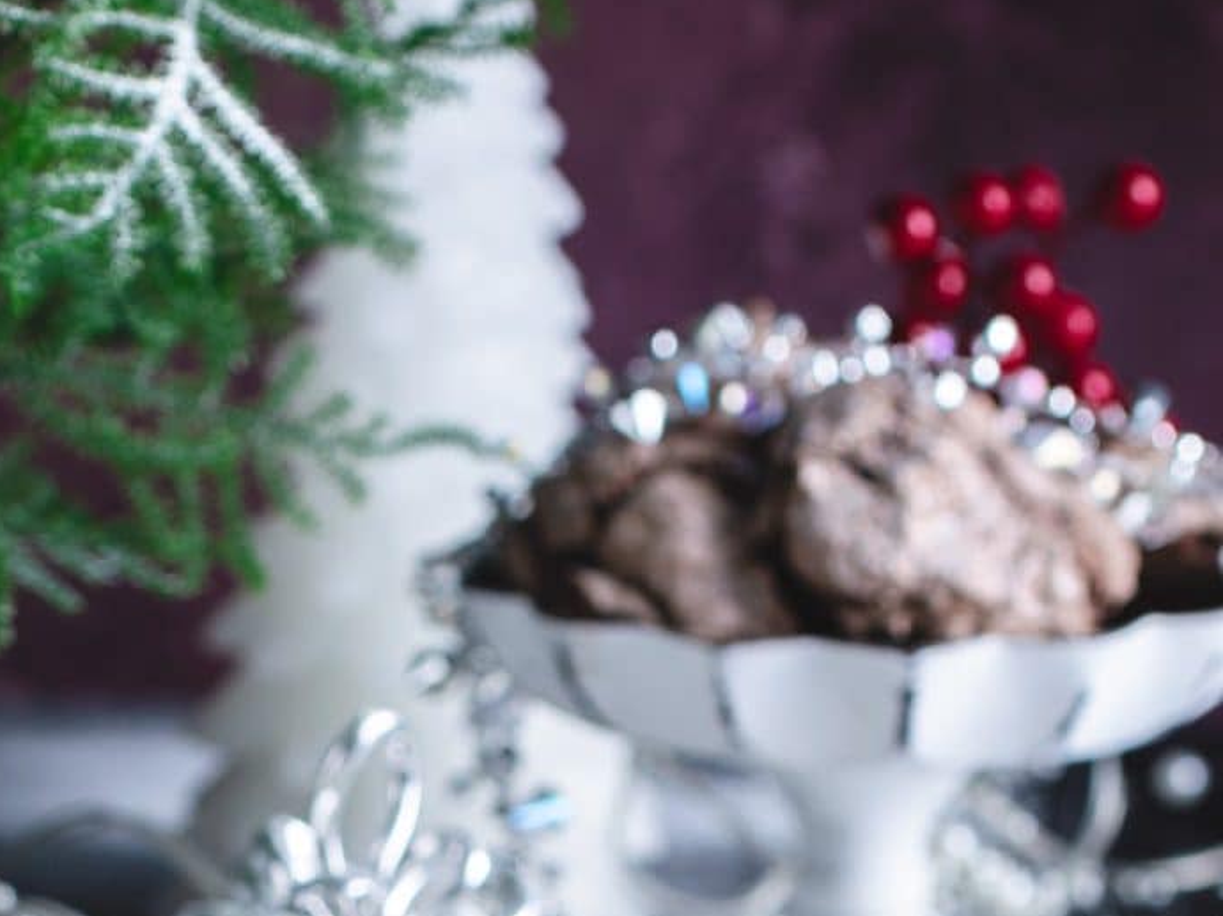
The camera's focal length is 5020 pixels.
### I need the actual distance from pixel (68, 365) to the red berry sprig near (1014, 273), not the on-screen one.
A. 1406 mm
B. 361 mm
C. 183 mm
D. 712 mm
C.

### Can you tell how far the red berry sprig near (1014, 273) is from the camera?
A. 960 mm
B. 1361 mm
A.

### Nearer to camera: pixel (833, 169), or pixel (394, 319)?
A. pixel (833, 169)
B. pixel (394, 319)
B.

### Give me the range from the camera to pixel (940, 232).
A. 365 mm
B. 988 mm
C. 222 mm
D. 601 mm
B.

